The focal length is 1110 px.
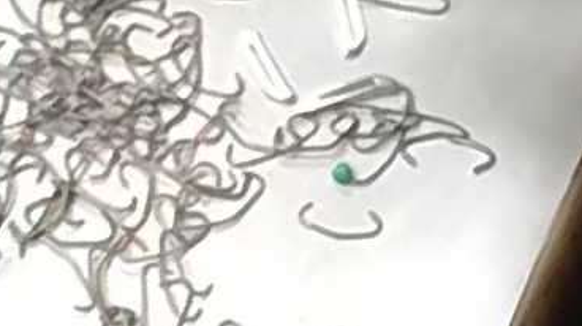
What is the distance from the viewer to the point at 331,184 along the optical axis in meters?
0.442

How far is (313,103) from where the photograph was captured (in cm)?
46.4

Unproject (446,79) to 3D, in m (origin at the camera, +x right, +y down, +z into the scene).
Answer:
(0.066, -0.035, 0.472)

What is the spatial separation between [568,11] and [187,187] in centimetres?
19.0

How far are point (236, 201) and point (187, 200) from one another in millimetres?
19

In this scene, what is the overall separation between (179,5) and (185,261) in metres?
0.128

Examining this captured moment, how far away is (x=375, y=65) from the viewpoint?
0.477m

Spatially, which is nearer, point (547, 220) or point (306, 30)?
point (547, 220)

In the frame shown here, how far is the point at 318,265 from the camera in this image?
425 mm

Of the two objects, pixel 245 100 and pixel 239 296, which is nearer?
pixel 239 296

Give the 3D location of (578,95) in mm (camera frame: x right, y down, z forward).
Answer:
(120, -28, 464)

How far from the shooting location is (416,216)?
43.6 centimetres

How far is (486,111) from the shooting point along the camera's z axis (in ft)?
1.513

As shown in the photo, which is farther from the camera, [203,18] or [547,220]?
[203,18]

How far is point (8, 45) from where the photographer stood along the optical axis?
1.551 feet

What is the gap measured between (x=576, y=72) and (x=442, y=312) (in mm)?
131

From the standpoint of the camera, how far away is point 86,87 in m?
0.462

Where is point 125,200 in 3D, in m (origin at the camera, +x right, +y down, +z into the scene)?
(-0.065, 0.015, 0.434)

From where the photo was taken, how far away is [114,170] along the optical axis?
17.37 inches

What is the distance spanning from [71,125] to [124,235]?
2.20 inches

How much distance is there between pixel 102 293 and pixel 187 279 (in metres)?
0.032
